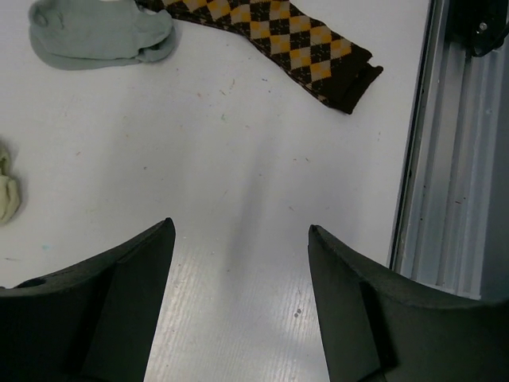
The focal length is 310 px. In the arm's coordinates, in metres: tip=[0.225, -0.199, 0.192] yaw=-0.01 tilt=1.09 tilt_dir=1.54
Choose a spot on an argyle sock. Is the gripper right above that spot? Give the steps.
Argyle sock: pixel (329, 65)
Where the gripper would land: (241, 246)
Gap right in the image ~ 0.099 m
Gap up in the image ~ 0.209 m
Image right, in the arm's axes = (cos(yaw), sin(yaw)) = (cos(-0.01), sin(-0.01)) = (1.000, -0.010)
Image up, in the arm's axes = (-sin(yaw), cos(yaw)) = (0.010, 1.000)
Move = gap right * image right + gap up * image up = 0.099 * (1.000, -0.010) + 0.209 * (0.010, 1.000) = (0.101, 0.208) m
Target = tip + move = (0.225, -0.199) + (0.101, 0.208) = (0.326, 0.009) m
Length of the move = sqrt(0.101**2 + 0.208**2) = 0.231 m
Lined up (within 0.02 m)? 0.231 >= 0.02, so no
